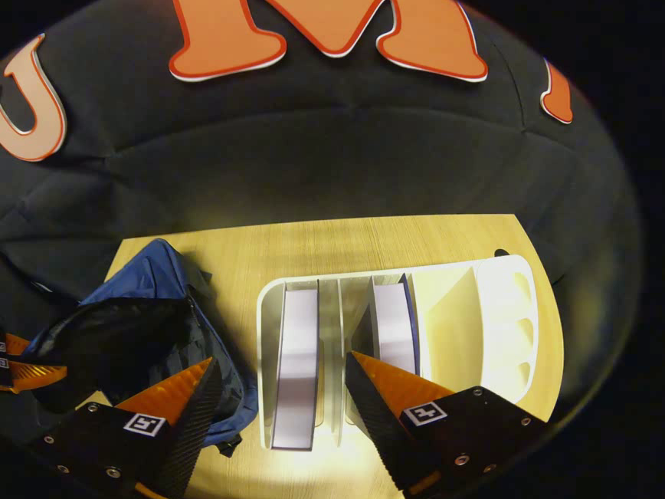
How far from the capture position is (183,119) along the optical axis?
21.5 centimetres

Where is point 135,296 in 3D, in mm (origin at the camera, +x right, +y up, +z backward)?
(-317, -88, -301)

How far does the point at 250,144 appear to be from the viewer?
0.283 meters

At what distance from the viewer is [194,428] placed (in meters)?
0.065

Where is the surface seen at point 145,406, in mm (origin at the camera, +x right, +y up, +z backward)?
(-74, -79, -62)

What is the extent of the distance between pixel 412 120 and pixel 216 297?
469 mm

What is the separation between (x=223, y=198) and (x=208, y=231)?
5.94 inches

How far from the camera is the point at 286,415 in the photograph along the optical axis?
0.429ft

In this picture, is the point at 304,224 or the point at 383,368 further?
the point at 304,224

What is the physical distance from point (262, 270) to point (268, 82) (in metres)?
0.360

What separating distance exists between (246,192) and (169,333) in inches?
11.46

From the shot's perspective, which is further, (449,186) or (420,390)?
(449,186)

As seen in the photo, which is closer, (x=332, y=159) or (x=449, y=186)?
(x=332, y=159)

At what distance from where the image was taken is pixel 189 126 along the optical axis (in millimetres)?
228

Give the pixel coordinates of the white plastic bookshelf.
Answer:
(499, 318)

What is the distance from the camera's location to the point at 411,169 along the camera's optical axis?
14.72 inches

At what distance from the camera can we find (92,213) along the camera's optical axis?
1.000 feet

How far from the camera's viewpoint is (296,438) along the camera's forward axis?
119 mm
